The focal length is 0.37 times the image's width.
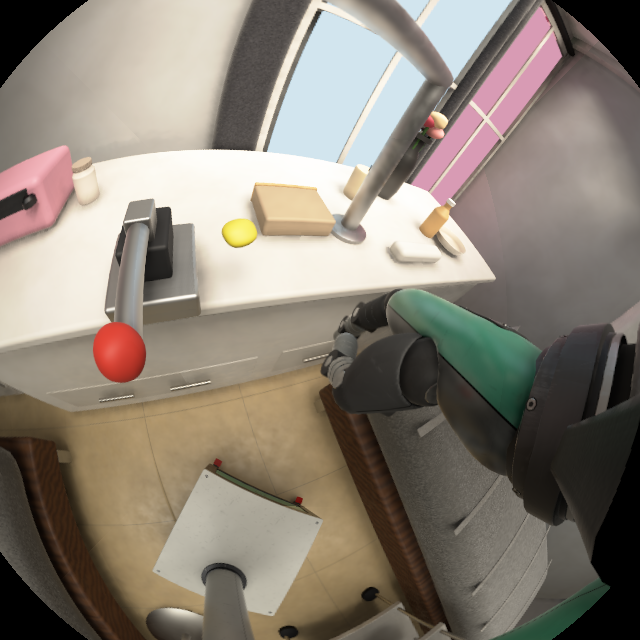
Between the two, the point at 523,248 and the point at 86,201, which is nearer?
the point at 86,201

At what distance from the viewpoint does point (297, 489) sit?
0.922m

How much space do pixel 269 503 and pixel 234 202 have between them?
3.051 ft

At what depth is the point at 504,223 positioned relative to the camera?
1.188 meters

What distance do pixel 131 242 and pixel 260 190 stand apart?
0.388 m

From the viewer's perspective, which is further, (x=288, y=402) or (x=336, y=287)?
(x=288, y=402)

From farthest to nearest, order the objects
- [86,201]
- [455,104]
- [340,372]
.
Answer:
[455,104]
[86,201]
[340,372]

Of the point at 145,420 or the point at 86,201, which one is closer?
the point at 86,201

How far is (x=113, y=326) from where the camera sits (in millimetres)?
134

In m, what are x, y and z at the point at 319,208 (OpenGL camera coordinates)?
(-0.001, 0.279, -0.551)

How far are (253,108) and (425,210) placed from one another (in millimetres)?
888

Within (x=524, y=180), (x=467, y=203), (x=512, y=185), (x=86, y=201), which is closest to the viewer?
(x=86, y=201)

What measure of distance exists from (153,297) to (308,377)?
1.026m

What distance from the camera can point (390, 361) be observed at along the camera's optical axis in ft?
0.318

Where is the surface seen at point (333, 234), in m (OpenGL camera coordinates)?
(0.036, 0.225, -0.600)

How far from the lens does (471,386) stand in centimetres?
6.3

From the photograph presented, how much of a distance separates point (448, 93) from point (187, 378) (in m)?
1.758

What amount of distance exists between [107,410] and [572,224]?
270.5 cm

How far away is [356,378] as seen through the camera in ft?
0.378

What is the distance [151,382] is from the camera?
675mm

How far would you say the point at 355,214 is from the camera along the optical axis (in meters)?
0.565

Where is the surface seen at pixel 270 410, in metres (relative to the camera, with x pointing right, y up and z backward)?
(-0.240, -0.438, -1.080)

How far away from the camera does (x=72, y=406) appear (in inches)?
23.22
